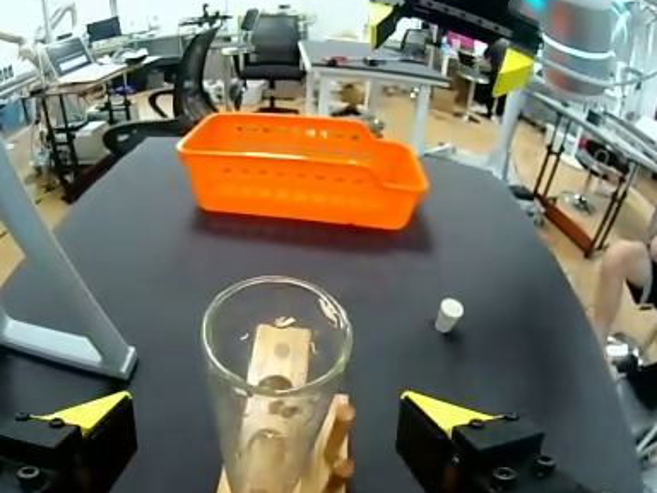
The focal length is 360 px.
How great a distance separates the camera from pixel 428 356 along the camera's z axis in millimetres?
300

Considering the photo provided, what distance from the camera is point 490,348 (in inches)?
12.30

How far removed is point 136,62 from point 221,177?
186.7cm

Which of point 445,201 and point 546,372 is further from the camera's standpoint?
point 445,201

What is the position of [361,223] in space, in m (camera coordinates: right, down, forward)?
(0.041, -0.028, 0.440)

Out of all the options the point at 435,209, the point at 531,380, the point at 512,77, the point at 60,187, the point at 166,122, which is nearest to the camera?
the point at 512,77

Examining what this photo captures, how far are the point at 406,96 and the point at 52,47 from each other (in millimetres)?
4084

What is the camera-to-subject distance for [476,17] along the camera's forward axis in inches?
9.51

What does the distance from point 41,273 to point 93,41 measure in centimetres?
614.9

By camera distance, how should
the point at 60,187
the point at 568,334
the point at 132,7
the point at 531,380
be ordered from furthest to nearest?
the point at 132,7 → the point at 60,187 → the point at 568,334 → the point at 531,380

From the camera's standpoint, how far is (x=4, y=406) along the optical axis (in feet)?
0.61

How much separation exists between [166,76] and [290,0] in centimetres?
195.4

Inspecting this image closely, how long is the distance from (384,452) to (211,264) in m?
0.25

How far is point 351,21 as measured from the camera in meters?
4.27

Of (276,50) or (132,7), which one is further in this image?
(132,7)

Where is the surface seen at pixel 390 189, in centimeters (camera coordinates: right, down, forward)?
(7.1, -6.4, 39.9)

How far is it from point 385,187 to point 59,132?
2472 millimetres

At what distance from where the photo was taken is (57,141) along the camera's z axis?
6.125 ft

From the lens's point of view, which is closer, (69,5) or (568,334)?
(568,334)

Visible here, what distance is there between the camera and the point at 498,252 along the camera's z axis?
0.44 meters

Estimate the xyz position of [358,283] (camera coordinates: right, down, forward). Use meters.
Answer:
(0.031, 0.037, 0.364)

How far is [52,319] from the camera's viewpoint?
0.885ft

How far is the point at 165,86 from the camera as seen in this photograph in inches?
163.02
